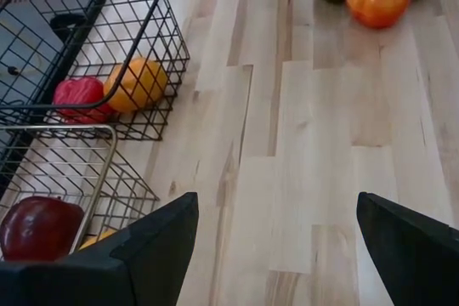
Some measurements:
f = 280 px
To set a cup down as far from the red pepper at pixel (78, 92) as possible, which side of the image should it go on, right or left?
Right.
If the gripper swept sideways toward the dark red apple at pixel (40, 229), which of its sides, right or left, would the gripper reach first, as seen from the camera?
Right.
